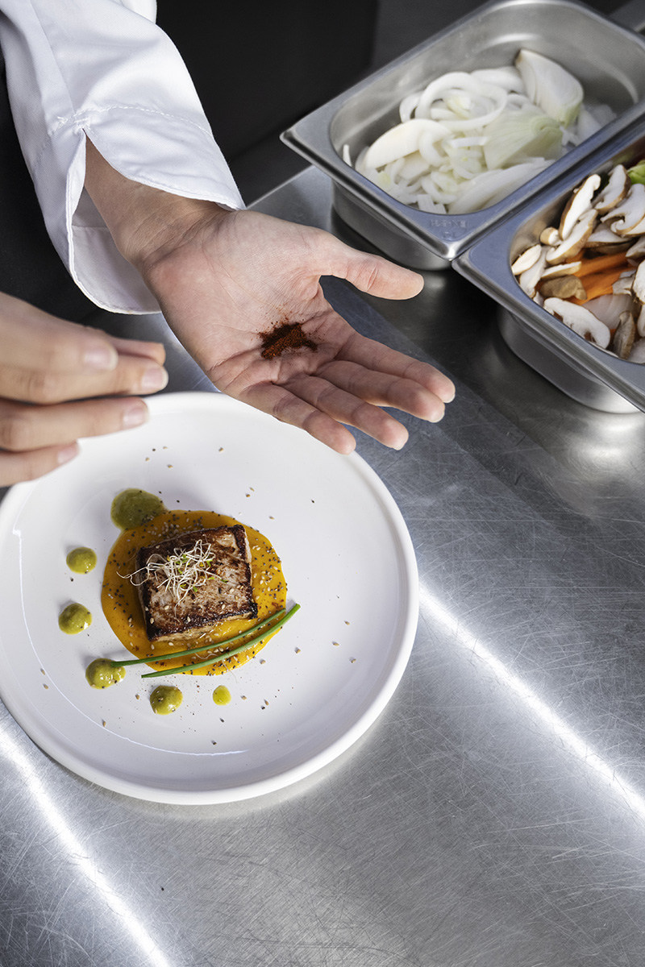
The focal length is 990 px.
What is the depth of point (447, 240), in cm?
65.9
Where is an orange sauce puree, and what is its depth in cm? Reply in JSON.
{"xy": [131, 608], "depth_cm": 60.5}
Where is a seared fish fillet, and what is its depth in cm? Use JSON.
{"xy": [194, 582], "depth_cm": 58.6}
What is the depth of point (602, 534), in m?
0.643
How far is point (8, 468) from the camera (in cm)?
47.7
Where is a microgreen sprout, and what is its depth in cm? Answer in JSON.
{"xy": [179, 571], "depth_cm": 59.1}
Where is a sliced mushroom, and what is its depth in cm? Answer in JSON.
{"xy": [580, 321], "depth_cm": 65.1}
